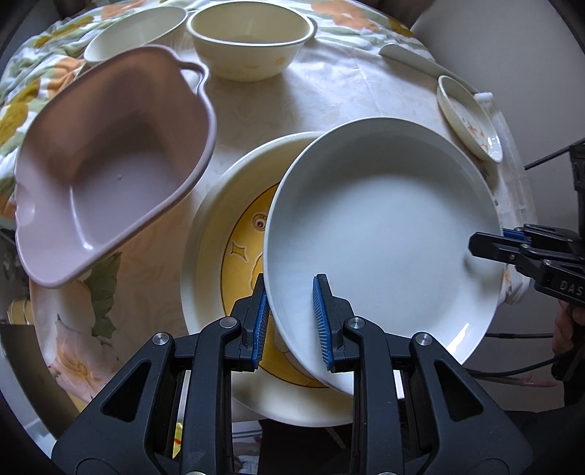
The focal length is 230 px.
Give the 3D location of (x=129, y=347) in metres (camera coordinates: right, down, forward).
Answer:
(-0.123, 0.091, 0.117)

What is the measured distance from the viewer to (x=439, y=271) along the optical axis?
139mm

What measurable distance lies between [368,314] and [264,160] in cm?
11.9

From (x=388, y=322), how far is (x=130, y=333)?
18.4 centimetres

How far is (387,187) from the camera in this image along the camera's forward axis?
0.491 ft

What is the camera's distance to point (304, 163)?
123mm

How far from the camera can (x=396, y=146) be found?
146 millimetres

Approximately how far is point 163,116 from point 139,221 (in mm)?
117

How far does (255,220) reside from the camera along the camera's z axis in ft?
0.473

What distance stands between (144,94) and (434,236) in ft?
0.860

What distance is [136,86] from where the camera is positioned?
0.125 metres

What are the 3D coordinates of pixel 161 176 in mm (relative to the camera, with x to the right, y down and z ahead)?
(-105, -40, 152)

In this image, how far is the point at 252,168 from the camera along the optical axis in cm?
13.9

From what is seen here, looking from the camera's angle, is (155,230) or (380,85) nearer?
(155,230)

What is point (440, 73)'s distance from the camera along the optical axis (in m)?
0.282

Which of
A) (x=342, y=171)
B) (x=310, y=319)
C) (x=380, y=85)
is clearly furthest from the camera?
(x=380, y=85)

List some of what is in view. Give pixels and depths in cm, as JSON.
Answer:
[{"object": "pink handled bowl", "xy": [109, 175], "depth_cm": 13.9}, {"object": "small duck plate", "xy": [471, 121], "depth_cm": 32.0}, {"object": "plain white deep plate", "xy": [384, 238], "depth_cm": 14.4}, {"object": "yellow drawing", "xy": [238, 276], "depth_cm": 13.3}]

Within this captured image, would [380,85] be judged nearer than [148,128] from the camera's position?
No
